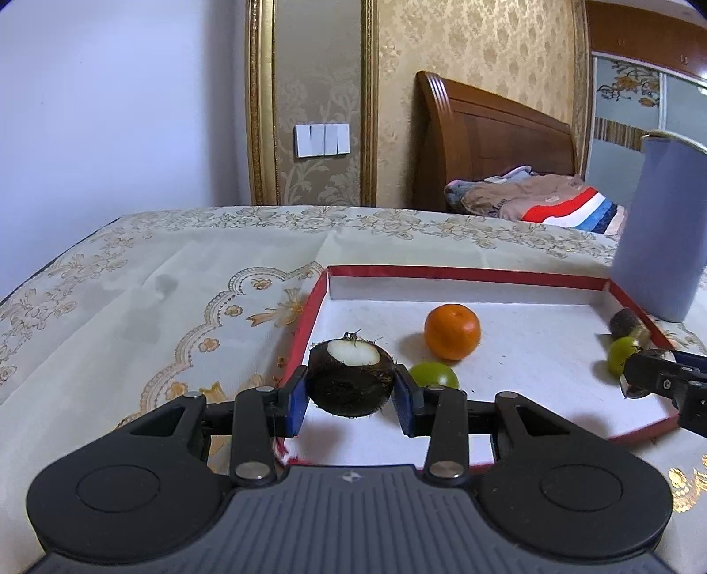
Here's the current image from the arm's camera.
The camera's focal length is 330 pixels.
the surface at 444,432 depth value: 8cm
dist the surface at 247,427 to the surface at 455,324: 18cm
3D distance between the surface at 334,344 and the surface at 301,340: 8cm
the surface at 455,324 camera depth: 22cm
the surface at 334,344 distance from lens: 14cm
